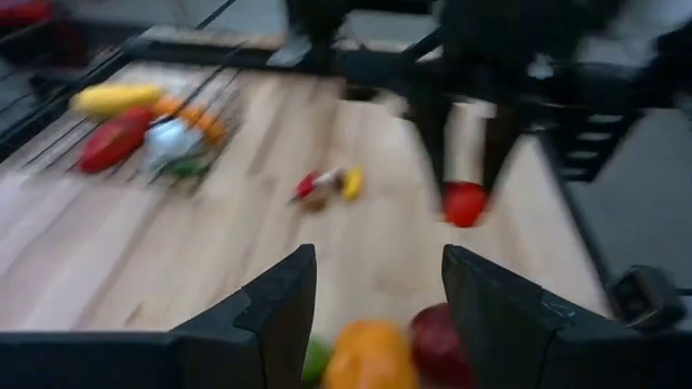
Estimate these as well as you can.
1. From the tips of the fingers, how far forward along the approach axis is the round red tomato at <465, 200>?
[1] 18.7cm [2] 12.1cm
[2]
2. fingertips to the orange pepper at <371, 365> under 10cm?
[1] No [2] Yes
[1]
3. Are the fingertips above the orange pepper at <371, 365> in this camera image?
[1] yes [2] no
[1]
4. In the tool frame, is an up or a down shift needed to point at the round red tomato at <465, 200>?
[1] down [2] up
[1]
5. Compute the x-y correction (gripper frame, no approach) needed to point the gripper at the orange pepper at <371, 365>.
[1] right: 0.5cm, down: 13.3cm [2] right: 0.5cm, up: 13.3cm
[1]
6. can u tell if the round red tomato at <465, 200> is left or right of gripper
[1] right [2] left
[1]
